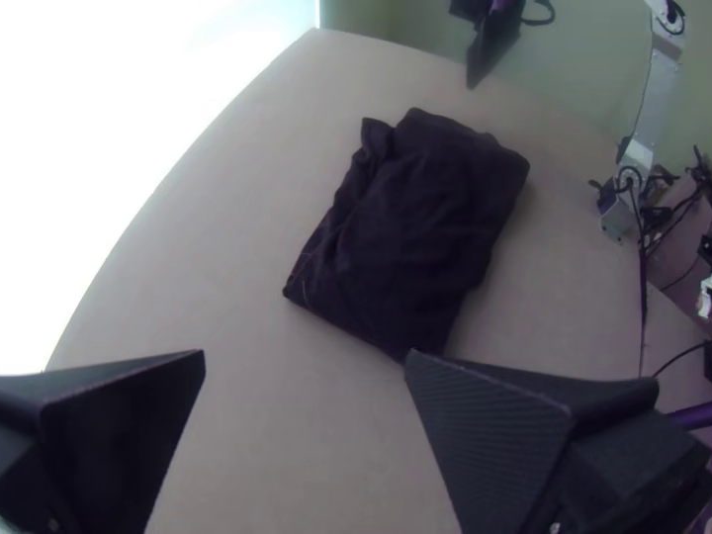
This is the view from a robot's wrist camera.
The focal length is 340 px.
distance camera to the point at (520, 311) (millimetres): 381
estimated 3D distance, the point at (520, 311) to the point at (166, 205) (millimetres): 475
the point at (536, 60) or the point at (337, 331) farther away: point at (536, 60)
nearer the camera, the point at (306, 481) or the point at (166, 205): point at (306, 481)
the point at (384, 228) depth estimate (millimetres): 363
the point at (359, 165) depth value (millimetres): 431
Euclidean the point at (337, 331)–the point at (306, 481) (millimetres): 158
point-to-point distance the point at (536, 60)–the point at (359, 165) (millimetres): 1620
